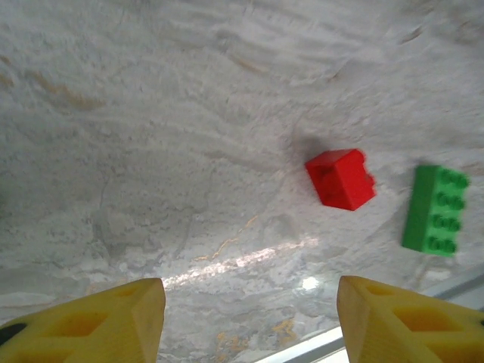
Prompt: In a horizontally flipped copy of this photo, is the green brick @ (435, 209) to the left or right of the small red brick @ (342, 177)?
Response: left

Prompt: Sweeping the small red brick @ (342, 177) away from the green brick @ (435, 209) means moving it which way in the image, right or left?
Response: left

